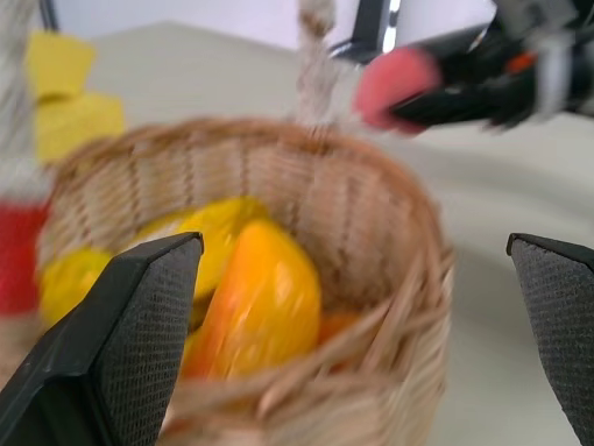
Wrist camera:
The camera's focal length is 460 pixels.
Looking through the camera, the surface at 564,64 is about 26 centimetres away.
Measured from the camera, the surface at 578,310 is 8 centimetres away.
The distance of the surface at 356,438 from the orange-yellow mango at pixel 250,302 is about 7 centimetres.
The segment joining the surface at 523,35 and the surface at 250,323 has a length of 24 centimetres.
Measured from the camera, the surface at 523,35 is 27 centimetres away.
